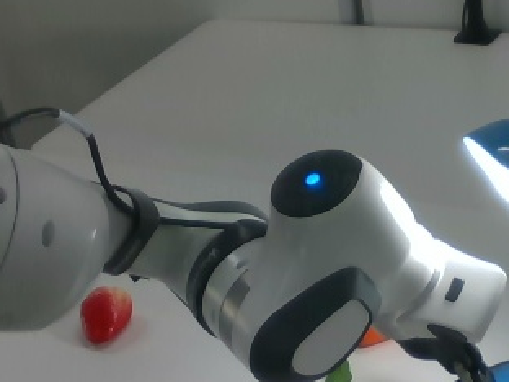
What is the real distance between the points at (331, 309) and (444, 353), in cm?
17.9
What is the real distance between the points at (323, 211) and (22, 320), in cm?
22.2
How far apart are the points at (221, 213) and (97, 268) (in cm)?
21.6
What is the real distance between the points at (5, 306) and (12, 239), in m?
0.040
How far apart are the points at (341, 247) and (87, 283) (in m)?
0.198
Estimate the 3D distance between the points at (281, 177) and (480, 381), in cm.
28.1
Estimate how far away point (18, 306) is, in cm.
55.9
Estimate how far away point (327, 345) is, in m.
0.731
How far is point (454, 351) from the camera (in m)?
0.863
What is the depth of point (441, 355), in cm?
86.1
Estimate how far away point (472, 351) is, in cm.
90.5
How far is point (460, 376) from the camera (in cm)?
88.0
